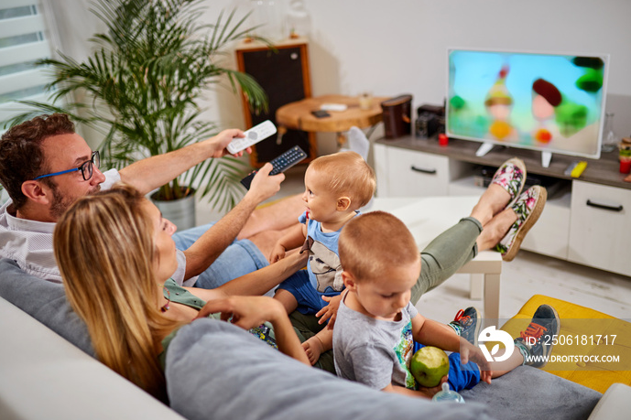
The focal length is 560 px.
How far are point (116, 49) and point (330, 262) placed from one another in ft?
7.29

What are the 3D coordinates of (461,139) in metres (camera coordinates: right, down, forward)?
(0.80, -0.39, 3.08)

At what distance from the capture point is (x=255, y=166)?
391cm

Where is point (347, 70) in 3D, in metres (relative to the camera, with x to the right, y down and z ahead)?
(0.22, -0.94, 3.79)

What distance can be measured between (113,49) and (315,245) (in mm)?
2331

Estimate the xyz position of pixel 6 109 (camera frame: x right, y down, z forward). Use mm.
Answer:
(-1629, -532, 2948)

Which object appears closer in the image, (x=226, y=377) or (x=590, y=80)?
(x=226, y=377)

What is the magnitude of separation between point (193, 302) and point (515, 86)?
200 cm

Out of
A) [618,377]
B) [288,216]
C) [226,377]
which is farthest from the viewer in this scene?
[288,216]

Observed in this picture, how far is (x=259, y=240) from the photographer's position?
207 cm

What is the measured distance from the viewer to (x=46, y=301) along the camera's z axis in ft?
3.94

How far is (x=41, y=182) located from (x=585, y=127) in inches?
86.5

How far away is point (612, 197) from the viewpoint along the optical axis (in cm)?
237

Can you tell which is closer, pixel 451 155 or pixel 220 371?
pixel 220 371

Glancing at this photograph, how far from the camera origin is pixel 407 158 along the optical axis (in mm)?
3077

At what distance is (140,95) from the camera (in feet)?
9.13

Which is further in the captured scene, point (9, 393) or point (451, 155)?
point (451, 155)

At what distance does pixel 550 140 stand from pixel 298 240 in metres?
1.46

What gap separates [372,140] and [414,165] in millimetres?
835

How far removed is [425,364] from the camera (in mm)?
1267

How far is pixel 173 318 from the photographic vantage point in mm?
1115

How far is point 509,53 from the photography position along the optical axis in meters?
2.61

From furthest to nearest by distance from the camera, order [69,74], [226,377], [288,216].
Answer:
[69,74], [288,216], [226,377]
